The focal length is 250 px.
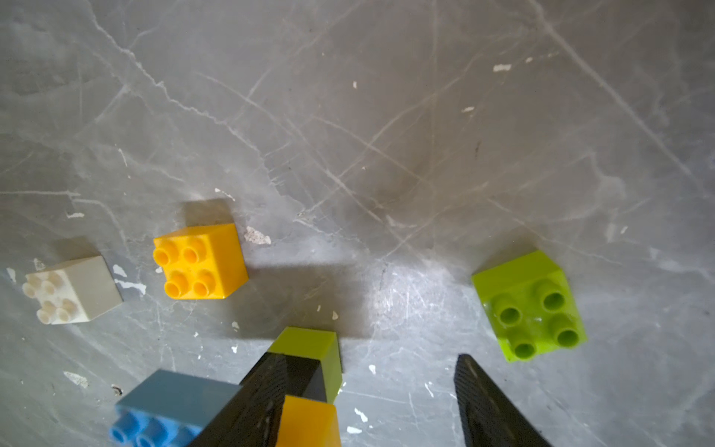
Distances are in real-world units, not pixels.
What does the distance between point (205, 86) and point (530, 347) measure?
182mm

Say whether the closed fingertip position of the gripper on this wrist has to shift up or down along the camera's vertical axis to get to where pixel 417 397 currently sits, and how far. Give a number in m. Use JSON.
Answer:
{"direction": "down", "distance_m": 0.042}

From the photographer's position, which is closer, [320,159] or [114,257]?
[320,159]

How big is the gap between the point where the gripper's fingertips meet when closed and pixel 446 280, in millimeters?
55

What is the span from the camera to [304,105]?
115mm

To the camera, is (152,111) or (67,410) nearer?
(152,111)

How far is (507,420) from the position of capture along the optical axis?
0.065 m

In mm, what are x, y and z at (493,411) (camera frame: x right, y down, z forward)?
(34, 47, 67)

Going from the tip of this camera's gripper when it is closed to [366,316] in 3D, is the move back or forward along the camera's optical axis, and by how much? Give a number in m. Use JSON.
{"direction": "forward", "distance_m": 0.042}

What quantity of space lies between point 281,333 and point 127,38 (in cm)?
15.8

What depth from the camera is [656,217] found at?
10.2 centimetres

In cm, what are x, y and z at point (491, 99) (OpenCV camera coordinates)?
(5.1, -4.7, 10.2)

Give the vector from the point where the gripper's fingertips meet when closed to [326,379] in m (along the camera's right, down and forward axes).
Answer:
(-0.021, 0.023, 0.033)

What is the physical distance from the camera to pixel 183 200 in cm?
13.9

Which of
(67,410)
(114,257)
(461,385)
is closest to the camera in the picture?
(461,385)

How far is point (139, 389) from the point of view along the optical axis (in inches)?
4.07

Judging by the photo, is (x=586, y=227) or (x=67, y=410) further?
(x=67, y=410)

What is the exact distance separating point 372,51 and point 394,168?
0.151ft

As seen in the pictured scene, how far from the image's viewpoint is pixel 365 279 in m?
0.132

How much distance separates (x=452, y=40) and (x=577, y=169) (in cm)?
7.0

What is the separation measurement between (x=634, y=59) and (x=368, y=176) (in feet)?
0.347

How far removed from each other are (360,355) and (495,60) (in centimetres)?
14.8

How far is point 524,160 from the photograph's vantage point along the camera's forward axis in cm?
10.5

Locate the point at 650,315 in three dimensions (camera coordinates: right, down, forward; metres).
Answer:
(0.127, 0.038, 0.112)

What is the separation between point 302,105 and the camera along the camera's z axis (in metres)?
0.115

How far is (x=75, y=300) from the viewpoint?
14.5cm

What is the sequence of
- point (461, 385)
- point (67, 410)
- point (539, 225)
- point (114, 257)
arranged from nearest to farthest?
1. point (461, 385)
2. point (539, 225)
3. point (114, 257)
4. point (67, 410)
